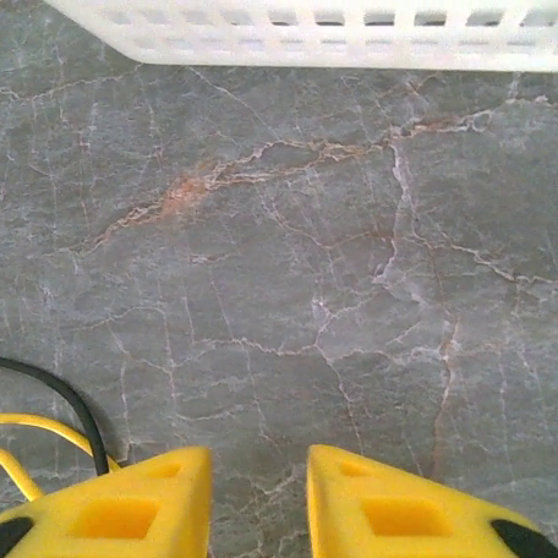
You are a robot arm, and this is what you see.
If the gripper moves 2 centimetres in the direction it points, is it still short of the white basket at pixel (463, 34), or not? yes
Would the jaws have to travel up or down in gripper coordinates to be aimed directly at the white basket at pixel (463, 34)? up
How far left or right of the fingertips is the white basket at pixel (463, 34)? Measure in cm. right: 4.5
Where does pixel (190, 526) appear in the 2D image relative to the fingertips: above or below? below
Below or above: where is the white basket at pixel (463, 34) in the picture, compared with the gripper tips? above
